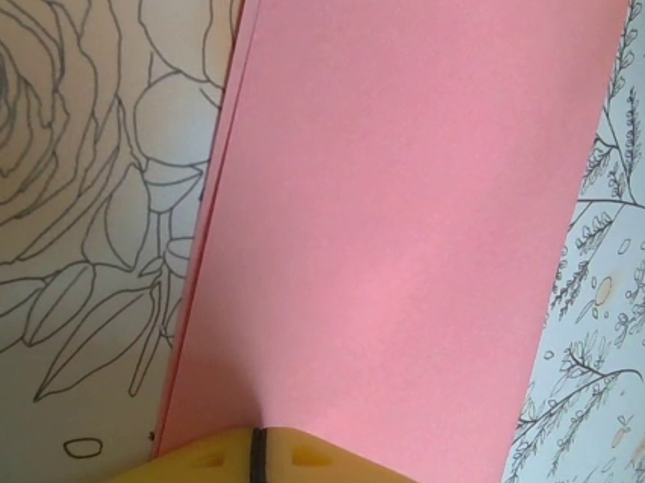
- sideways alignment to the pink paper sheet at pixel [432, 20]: Right: 2.7 centimeters
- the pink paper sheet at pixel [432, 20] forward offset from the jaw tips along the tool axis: 2.5 centimeters
